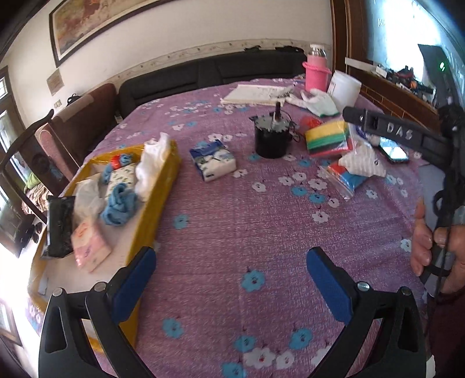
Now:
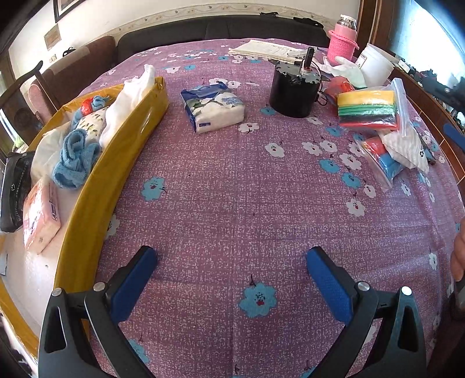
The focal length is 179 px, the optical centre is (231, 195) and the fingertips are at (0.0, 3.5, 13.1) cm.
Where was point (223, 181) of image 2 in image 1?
[226, 212]
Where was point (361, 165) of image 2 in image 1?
[327, 185]
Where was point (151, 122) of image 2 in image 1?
[172, 176]
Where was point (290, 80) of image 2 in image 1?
[264, 133]
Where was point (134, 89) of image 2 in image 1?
[154, 151]
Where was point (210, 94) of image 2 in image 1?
[211, 152]
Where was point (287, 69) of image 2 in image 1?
[263, 123]
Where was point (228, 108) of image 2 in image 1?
[224, 162]
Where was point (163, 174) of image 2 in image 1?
[186, 212]
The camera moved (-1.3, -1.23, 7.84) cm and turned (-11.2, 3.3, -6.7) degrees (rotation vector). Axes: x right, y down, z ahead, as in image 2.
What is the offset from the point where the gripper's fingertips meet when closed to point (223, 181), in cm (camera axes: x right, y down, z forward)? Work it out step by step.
Same point in image 1: (226, 212)
Lens distortion: small
With the camera's turn undone = (226, 212) rotated by (11.2, -3.3, 6.7) degrees = (216, 176)
Disparity in x = 216 - 223 = -7 px, too small to triangulate
Depth by eye: about 14.1 cm
Right of the camera = (x - centre x) * depth / focal length = (223 - 231) * 14.1 / 179 = -0.6 cm
Down from the camera = (y - centre y) * depth / focal length = (181 - 195) * 14.1 / 179 = -1.1 cm
From the fingertips = (right, down, depth) - fingertips = (-0.6, -1.1, 14.1) - (0.0, 3.5, 13.1) = (-0.6, -4.6, 1.0) cm
Would closing now pinch that exact spot? no
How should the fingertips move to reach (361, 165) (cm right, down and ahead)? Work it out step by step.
Same point in image 1: (327, 185)
Lens distortion: too large to triangulate
Depth by eye: about 15.3 cm
Right of the camera: about 14.0 cm
Down from the camera: about -3.2 cm
From the fingertips = (right, down, depth) - fingertips = (14.0, -3.2, 15.3) - (0.0, 3.5, 13.1) = (14.0, -6.7, 2.2) cm
Would closing now pinch that exact spot? no
